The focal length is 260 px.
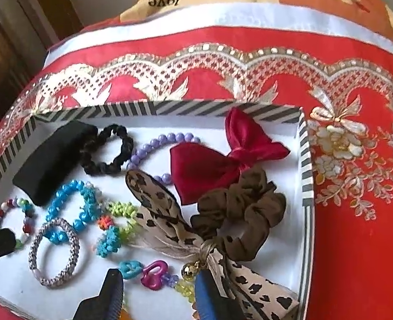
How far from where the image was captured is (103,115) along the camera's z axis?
28.5 centimetres

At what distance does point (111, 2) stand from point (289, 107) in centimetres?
66.7

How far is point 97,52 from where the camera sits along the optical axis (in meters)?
0.38

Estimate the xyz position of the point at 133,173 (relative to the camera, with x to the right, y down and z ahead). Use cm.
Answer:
(-4.1, 0.8, 16.7)

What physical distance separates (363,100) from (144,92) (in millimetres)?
272

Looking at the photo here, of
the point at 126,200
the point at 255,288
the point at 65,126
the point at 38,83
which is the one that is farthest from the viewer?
the point at 38,83

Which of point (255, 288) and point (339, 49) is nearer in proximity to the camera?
point (255, 288)

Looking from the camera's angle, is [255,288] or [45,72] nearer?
[255,288]

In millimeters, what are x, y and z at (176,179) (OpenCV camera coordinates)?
(-15, 14, 193)

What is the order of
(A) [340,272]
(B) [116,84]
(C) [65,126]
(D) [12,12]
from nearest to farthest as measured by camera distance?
(A) [340,272]
(C) [65,126]
(B) [116,84]
(D) [12,12]

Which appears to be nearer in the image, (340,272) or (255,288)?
(255,288)

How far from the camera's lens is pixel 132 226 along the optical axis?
0.644ft

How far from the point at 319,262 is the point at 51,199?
0.26 m

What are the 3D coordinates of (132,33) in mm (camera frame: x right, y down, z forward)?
(-91, -206, 379)

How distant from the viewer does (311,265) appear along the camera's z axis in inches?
5.31

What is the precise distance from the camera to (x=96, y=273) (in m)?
0.18

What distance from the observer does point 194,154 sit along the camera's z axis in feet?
0.66

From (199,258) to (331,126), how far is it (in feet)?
0.65

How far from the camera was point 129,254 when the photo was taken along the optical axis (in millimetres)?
190

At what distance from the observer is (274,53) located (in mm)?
305

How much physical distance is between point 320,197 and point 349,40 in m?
0.24

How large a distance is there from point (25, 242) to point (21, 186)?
6.4cm

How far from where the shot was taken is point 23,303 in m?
0.17
